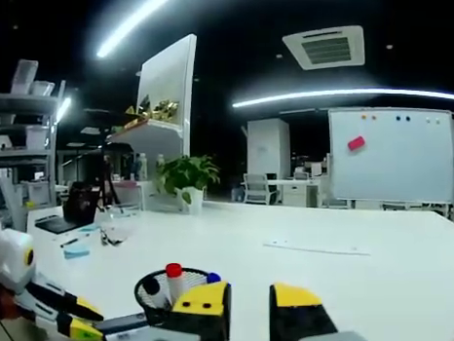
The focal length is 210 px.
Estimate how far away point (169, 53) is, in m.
1.385
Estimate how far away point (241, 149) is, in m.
6.085
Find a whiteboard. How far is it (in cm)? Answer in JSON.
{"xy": [402, 163], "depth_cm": 101.1}
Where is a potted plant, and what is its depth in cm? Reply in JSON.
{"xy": [186, 175], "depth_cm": 98.3}
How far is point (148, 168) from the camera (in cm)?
142.9
